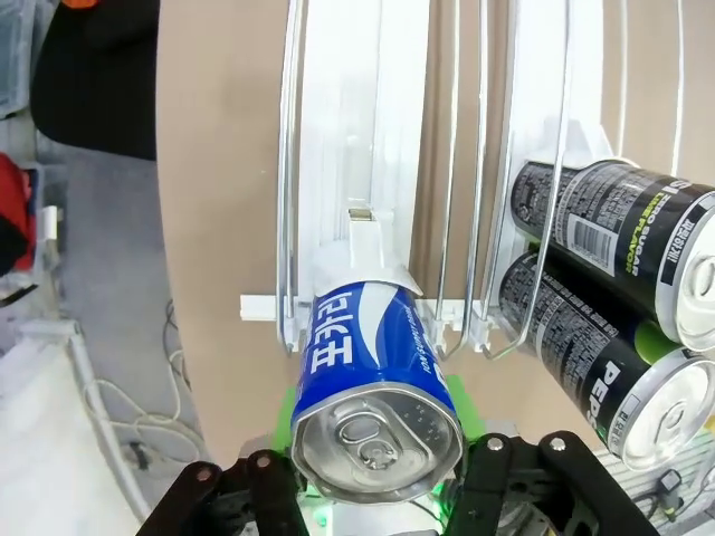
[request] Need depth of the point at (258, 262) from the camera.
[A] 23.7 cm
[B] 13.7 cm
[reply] [A]
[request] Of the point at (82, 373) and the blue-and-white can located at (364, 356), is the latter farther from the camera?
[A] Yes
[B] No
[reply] [B]
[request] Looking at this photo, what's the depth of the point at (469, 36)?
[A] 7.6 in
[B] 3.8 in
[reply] [A]
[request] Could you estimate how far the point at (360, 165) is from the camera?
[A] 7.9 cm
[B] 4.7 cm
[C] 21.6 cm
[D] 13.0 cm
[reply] [C]
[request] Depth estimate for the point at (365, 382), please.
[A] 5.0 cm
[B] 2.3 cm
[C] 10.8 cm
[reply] [C]
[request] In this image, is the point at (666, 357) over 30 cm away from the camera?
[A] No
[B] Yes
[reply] [A]
